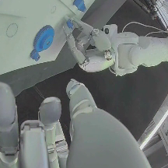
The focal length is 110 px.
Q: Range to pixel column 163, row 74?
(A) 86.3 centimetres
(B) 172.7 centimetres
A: (A) 86.3 centimetres
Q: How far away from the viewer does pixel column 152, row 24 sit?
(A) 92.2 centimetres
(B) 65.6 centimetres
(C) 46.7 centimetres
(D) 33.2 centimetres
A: (B) 65.6 centimetres
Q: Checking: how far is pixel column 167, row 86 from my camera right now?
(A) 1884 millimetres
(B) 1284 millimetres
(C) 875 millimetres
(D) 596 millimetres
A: (C) 875 millimetres
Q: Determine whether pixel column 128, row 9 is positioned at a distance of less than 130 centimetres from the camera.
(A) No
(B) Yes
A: (B) Yes
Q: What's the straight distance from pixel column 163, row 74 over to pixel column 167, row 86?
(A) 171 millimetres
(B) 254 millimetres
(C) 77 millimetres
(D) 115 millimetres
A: (D) 115 millimetres
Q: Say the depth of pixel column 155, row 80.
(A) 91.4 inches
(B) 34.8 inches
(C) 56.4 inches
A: (B) 34.8 inches
